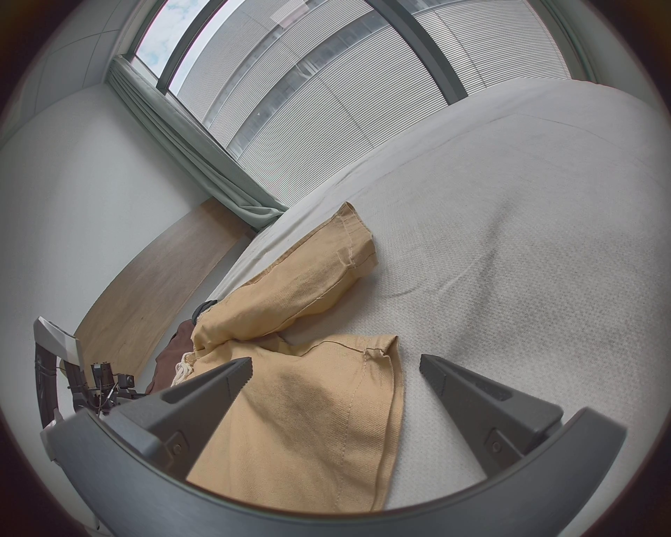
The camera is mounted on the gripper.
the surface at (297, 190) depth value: 118 centimeters
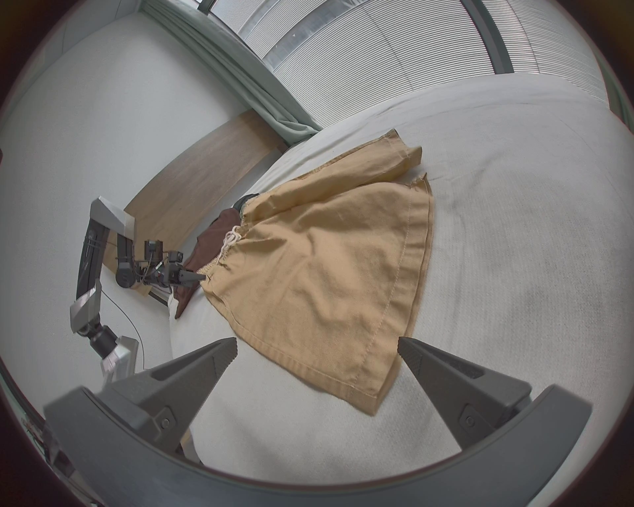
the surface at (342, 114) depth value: 99 centimeters
